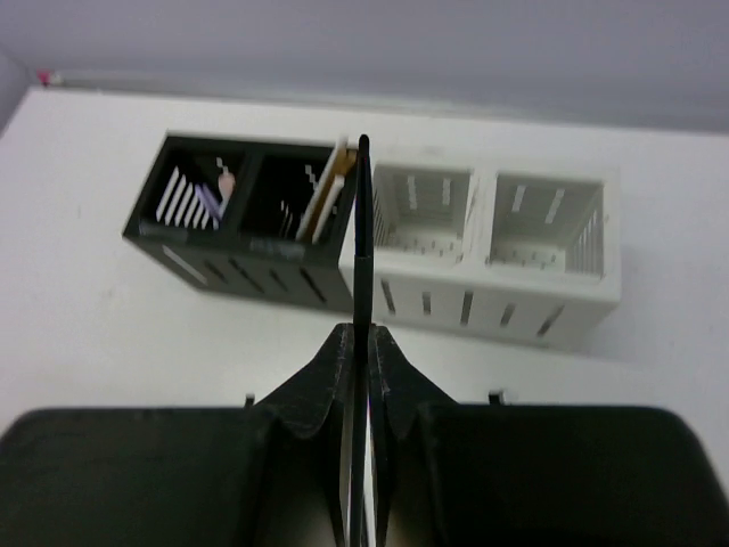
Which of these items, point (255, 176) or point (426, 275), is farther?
point (255, 176)

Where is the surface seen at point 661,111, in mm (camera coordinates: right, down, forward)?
(330, -176, 486)

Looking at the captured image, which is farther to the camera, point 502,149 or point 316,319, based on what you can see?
point 502,149

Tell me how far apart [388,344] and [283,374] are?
32.7 centimetres

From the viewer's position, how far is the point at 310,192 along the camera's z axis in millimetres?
409

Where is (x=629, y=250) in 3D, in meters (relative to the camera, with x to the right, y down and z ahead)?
(0.256, -0.021, 0.424)

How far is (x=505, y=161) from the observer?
0.335 metres

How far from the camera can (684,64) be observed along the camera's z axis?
1.418ft

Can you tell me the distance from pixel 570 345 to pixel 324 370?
1.092 ft

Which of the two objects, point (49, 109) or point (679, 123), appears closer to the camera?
point (679, 123)

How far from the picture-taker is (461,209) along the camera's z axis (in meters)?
0.383

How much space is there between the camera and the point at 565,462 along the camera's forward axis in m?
0.031

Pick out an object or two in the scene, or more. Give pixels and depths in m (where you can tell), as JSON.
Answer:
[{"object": "thin dark stick", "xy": [363, 228]}, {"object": "black box", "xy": [246, 222], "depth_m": 0.359}, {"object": "white box", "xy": [501, 246], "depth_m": 0.421}]

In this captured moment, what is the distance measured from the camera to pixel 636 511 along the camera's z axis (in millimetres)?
29

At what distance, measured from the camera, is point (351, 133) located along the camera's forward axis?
0.534m

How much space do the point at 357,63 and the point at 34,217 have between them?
1.467 ft

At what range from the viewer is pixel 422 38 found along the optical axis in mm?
477

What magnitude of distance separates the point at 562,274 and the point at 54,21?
0.695 meters
